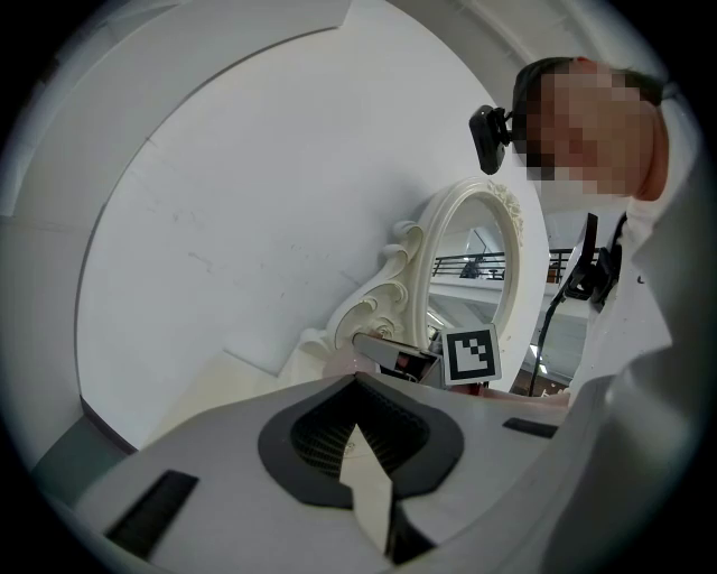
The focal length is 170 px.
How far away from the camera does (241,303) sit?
281 mm

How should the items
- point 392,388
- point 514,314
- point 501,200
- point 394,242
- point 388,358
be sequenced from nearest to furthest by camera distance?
point 392,388, point 388,358, point 394,242, point 501,200, point 514,314

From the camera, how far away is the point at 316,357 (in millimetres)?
288

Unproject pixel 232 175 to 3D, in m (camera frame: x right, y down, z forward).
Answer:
(-0.251, -0.223, 0.253)

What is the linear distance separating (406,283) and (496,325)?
19.42 inches

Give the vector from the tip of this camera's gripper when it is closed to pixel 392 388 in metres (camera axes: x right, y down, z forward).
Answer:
(0.009, -0.002, -0.032)

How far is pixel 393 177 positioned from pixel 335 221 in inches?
7.29

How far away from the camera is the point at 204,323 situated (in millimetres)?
258

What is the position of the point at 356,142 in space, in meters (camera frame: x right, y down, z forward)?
(-0.005, -0.337, 0.323)

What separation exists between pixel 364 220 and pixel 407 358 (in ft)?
0.91

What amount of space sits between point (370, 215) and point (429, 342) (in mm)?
311

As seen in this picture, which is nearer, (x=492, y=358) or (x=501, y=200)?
(x=492, y=358)

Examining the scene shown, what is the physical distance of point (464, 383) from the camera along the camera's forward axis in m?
0.15

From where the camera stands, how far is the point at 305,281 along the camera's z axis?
31.6 cm

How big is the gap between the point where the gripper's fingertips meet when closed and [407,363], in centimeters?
11.5

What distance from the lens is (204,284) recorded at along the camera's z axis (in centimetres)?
25.6

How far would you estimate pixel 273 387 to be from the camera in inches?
11.70

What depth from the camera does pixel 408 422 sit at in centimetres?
5.5

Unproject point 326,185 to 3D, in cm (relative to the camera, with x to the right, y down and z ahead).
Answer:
(-6.6, -21.0, 31.3)

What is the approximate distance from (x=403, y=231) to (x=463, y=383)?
0.28 m

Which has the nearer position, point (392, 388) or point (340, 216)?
point (392, 388)

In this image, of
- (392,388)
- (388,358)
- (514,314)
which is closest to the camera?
(392,388)

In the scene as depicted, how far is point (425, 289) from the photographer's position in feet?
1.11

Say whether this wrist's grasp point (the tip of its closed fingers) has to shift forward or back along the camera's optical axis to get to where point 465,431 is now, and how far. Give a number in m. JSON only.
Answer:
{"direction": "back", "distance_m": 0.068}

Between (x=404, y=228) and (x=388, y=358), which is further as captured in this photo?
(x=404, y=228)

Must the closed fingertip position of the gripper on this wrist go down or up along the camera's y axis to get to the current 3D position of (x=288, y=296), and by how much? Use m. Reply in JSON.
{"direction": "up", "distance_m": 0.037}

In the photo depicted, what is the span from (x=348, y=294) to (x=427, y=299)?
166 mm
